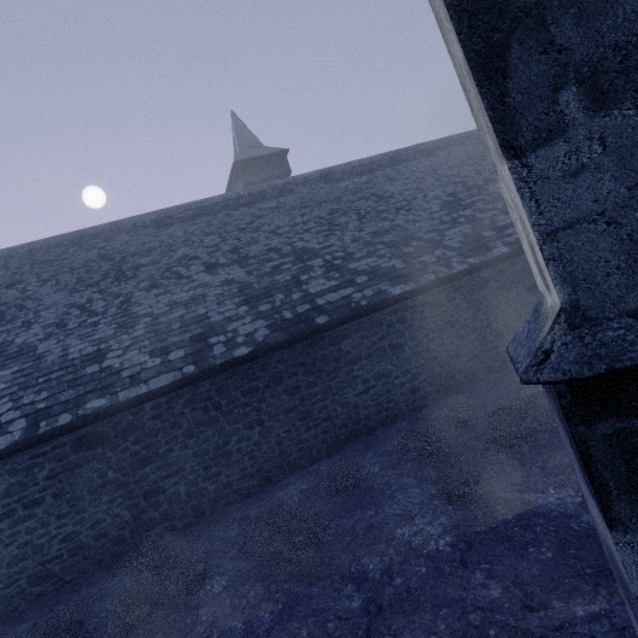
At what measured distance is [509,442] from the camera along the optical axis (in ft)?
20.1

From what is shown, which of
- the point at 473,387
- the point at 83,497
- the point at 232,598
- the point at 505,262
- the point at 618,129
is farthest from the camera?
the point at 505,262

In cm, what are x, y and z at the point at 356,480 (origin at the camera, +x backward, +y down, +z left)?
(-661, 280, -63)

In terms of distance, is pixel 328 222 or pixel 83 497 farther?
pixel 328 222

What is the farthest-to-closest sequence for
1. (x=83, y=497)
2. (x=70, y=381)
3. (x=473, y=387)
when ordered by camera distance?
(x=473, y=387) > (x=70, y=381) > (x=83, y=497)

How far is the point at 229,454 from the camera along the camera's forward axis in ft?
26.3

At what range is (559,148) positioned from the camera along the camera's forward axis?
157 cm

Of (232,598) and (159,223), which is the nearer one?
(232,598)

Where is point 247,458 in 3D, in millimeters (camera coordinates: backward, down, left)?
(-8118, 3026, 1553)

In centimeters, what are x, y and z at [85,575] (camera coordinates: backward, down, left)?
(-682, 486, 443)

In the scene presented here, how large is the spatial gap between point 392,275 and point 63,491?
8.81 m

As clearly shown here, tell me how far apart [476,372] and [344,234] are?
18.7 feet

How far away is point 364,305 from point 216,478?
5.13 m

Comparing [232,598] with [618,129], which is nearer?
[618,129]

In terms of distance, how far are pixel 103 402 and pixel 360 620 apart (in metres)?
6.01

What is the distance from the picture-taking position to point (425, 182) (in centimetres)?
1556

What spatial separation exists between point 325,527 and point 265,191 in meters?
13.3

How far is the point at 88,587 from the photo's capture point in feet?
21.2

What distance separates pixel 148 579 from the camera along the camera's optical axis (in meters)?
5.36

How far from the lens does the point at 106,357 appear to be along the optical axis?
8288 mm

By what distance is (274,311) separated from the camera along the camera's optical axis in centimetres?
937

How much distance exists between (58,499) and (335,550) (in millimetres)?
5436

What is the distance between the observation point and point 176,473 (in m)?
7.60
